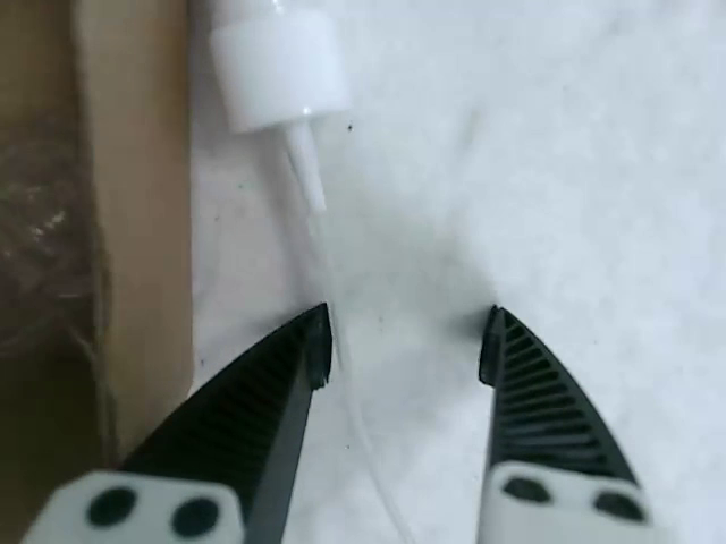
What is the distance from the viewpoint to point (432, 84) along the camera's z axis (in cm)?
12.5

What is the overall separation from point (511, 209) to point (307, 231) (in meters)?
0.053

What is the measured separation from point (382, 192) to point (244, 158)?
36 mm

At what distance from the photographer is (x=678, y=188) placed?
0.133 meters

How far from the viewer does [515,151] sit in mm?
129

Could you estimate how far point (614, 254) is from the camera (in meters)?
0.137

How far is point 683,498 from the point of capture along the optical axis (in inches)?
6.27

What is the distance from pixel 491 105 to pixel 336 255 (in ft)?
0.178

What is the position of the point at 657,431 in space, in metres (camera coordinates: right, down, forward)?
(0.084, 0.047, 0.151)

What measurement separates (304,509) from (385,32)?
13.4 centimetres

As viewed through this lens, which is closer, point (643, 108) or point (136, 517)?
point (136, 517)

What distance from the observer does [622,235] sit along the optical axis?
0.136 metres

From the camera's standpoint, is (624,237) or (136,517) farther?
(624,237)

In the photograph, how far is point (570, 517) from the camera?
7.3 centimetres

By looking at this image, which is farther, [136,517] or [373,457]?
[373,457]

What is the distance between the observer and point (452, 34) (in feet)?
0.400

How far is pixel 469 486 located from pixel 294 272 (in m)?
0.082

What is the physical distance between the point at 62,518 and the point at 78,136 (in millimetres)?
86

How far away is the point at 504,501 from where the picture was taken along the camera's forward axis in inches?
2.99

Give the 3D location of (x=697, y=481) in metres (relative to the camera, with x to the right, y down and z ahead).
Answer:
(0.099, 0.064, 0.156)

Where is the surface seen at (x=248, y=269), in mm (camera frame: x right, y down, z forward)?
(-33, -1, 135)
